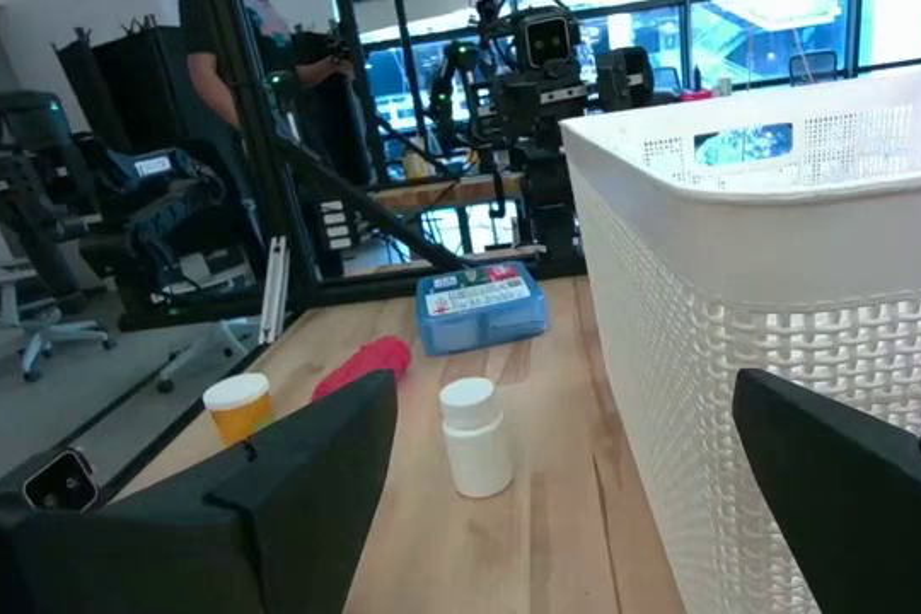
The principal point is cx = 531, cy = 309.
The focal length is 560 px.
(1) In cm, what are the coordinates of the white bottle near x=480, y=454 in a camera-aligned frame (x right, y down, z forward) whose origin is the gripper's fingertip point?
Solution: [-4.0, 7.7, 24.7]
